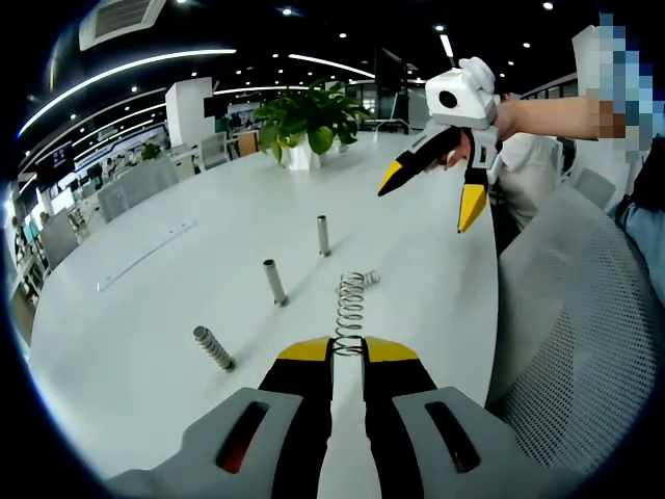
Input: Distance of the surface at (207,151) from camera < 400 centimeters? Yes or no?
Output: Yes.
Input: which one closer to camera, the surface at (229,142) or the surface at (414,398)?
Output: surface at (414,398)
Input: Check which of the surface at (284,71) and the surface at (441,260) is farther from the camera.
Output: surface at (284,71)
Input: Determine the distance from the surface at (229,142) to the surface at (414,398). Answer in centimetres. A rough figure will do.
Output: 362
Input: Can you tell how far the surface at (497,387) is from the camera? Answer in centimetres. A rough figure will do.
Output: 15
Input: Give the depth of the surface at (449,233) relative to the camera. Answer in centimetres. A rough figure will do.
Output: 34
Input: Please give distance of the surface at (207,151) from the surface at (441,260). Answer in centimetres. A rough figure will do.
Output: 320
